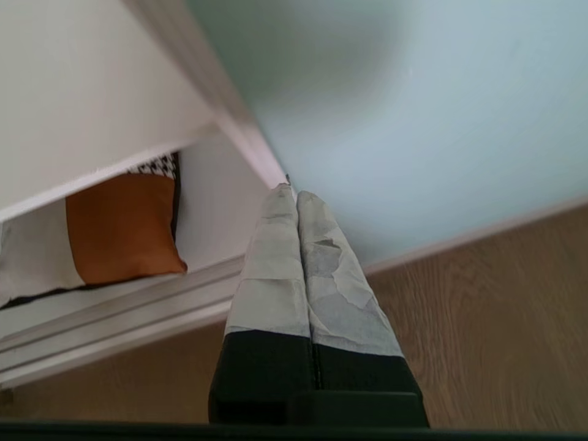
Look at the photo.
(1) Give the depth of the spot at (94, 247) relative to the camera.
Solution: 67.9 centimetres
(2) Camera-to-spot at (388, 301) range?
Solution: 78.4 centimetres
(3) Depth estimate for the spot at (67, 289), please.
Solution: 73.3 centimetres
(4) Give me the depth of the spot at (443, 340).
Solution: 75.5 centimetres
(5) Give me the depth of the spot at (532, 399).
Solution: 71.7 centimetres
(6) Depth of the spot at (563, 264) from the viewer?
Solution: 76.0 centimetres
